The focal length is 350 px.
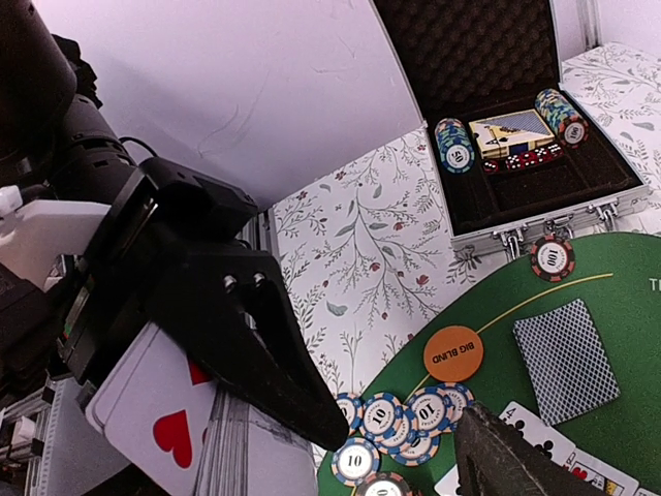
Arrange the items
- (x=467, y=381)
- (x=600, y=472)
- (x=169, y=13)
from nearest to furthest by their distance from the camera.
(x=600, y=472), (x=467, y=381), (x=169, y=13)

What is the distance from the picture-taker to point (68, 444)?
387mm

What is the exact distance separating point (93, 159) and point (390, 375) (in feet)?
0.85

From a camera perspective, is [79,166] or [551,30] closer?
[79,166]

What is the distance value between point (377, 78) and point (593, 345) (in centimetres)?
45.9

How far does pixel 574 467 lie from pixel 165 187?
0.27 m

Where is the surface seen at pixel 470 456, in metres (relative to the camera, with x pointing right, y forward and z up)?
(0.039, 0.083, -0.060)

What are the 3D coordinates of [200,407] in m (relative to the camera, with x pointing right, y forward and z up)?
(-0.034, 0.080, -0.042)

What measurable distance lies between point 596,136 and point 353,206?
306mm

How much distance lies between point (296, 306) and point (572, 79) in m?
0.52

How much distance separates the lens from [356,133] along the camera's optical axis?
55.1 cm

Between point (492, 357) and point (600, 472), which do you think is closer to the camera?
point (600, 472)

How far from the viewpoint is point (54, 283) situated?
8.8 cm

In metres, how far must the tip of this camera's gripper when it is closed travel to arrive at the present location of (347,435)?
0.02

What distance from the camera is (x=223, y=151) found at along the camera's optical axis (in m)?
0.53

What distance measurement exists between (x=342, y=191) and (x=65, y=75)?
393 millimetres

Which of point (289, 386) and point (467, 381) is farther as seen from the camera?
point (467, 381)

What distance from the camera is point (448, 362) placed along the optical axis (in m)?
0.26

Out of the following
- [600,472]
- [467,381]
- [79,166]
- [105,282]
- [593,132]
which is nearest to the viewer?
[105,282]

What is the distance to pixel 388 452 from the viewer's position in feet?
0.74

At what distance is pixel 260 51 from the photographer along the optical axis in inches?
17.47

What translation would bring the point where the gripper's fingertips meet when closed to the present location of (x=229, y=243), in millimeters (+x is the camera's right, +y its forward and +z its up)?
(-37, 25, 53)

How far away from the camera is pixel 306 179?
0.59 metres

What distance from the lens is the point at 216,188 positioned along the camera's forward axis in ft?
0.38

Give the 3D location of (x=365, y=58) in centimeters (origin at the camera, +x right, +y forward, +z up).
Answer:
(4.8, 47.5, 28.1)

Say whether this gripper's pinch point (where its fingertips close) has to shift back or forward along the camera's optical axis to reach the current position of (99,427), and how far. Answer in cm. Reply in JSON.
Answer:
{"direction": "back", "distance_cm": 4.4}

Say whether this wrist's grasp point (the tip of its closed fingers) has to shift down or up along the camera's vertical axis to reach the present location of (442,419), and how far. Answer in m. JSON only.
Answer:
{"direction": "down", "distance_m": 0.070}
